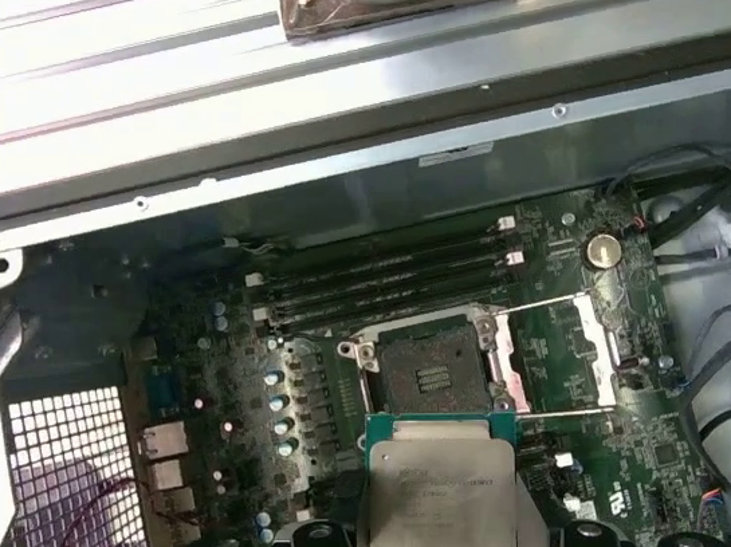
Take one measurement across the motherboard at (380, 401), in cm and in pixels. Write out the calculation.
True size: about 30.0 cm
Edges: (143, 434), (676, 361)
Size in pixels = sqrt((676 - 143)^2 + (434 - 361)^2) = 538 px
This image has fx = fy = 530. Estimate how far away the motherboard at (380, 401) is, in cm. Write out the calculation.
Depth = focal length * true size / size in pixels = 530 * 30.0 / 538 = 29.6 cm
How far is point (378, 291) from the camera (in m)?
0.314
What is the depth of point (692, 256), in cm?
32.7
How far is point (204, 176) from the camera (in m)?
0.171
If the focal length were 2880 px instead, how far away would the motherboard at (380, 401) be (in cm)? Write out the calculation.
Depth = focal length * true size / size in pixels = 2880 * 30.0 / 538 = 160.6 cm
